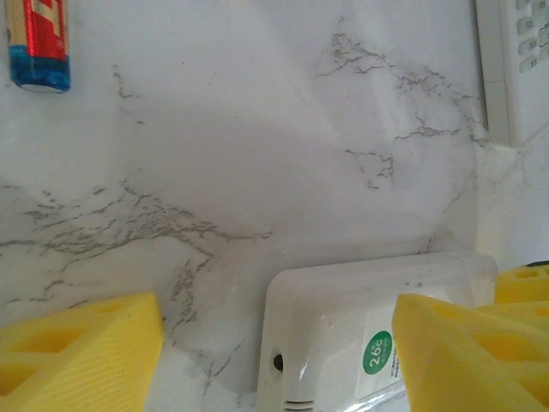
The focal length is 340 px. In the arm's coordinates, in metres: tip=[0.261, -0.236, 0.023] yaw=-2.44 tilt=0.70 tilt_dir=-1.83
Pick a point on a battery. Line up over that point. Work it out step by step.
Battery: pixel (39, 43)
Spot straight below the gripper: (249, 291)
Gap right in the image ~ -0.051 m
Gap up in the image ~ 0.064 m
Image right, in the arm's axes = (cos(yaw), sin(yaw)) = (cos(-2.44), sin(-2.44)) = (-0.764, -0.645)
Image up, in the arm's axes = (-sin(yaw), cos(yaw)) = (0.645, -0.764)
Move = gap right * image right + gap up * image up = -0.051 * (-0.764, -0.645) + 0.064 * (0.645, -0.764) = (0.080, -0.016) m
Goal = tip + move = (0.261, -0.236) + (0.080, -0.016) = (0.341, -0.252) m
Length of the move = sqrt(0.080**2 + (-0.016)**2) = 0.082 m
Lined up before the move (within 0.02 m)? 0.082 >= 0.02, so no
